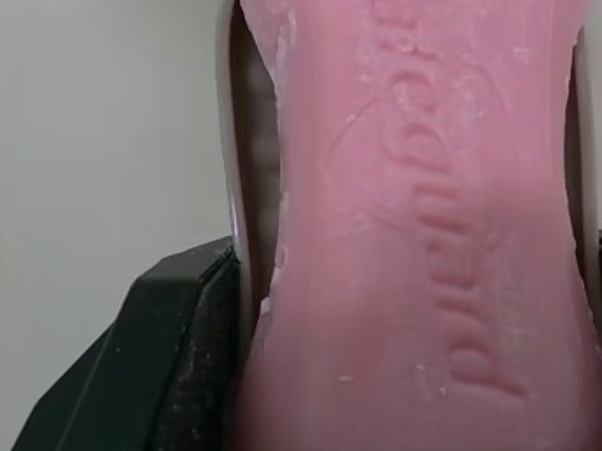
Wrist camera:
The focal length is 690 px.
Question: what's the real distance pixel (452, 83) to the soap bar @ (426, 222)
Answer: Approx. 0.018 m.

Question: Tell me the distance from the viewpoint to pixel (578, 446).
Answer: Approx. 0.070 m.

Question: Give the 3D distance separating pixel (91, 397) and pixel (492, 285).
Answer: Approx. 0.042 m.

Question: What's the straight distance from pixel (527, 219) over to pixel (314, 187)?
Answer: Approx. 0.025 m.

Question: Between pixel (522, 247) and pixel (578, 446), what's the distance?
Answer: Approx. 0.022 m.

